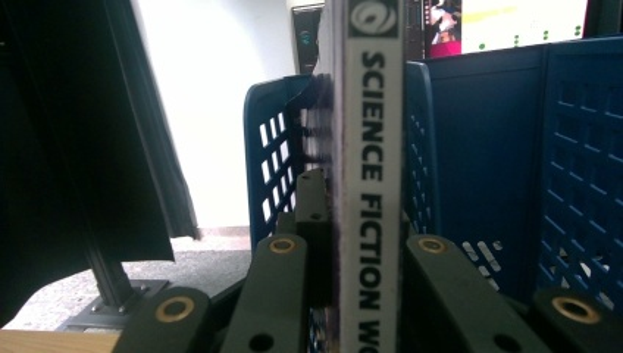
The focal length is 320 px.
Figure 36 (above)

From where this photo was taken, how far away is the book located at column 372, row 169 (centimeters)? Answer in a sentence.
That's 5.3 cm.

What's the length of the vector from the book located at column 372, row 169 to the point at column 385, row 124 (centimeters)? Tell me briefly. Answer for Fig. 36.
approx 0.8 cm

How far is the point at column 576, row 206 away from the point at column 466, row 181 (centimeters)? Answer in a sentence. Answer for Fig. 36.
That's roughly 6.1 cm.

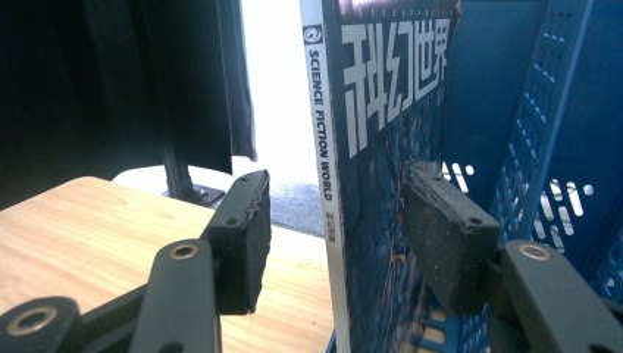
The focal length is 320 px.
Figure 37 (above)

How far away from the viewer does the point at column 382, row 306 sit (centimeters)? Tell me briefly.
Estimated at 15.6 cm.

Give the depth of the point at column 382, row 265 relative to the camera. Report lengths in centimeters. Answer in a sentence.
It's about 14.8 cm away.

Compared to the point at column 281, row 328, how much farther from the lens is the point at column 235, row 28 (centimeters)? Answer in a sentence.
That's about 138.0 cm.

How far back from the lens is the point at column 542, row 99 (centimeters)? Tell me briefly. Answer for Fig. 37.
Looks like 17.1 cm.

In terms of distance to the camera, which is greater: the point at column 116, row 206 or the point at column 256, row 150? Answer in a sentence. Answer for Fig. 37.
That's the point at column 256, row 150.

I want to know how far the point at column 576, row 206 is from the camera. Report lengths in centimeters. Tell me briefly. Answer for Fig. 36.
Depth: 17.4 cm.

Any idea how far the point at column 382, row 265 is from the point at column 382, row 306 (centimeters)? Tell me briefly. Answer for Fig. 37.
About 2.4 cm apart.

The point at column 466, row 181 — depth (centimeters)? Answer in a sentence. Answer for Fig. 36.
I'd say 22.0 cm.

